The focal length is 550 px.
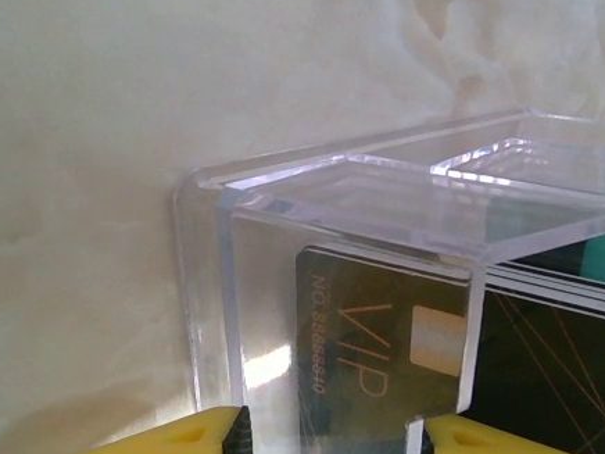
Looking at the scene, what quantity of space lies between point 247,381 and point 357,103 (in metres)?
0.059

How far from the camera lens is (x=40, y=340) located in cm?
8.4

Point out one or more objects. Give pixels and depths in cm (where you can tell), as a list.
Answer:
- dark card [361,357]: 9.9 cm
- clear tray [347,190]

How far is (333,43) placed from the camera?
0.099m

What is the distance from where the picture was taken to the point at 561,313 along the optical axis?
0.075 m

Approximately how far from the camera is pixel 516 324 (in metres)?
0.080

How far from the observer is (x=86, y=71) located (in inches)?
3.01

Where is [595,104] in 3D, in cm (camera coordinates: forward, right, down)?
(15.9, 8.8, -3.6)

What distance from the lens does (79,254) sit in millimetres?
83

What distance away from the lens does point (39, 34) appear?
7.2cm

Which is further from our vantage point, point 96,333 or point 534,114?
point 534,114

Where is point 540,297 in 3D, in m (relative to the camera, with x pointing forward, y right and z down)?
(0.078, 0.035, 0.010)

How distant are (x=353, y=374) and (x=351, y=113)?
5.0 cm

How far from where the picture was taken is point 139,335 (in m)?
0.093

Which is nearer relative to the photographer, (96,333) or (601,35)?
(96,333)

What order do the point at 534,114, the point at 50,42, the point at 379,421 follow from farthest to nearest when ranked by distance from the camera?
the point at 534,114, the point at 379,421, the point at 50,42

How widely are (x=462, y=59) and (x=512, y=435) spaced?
8.0 cm
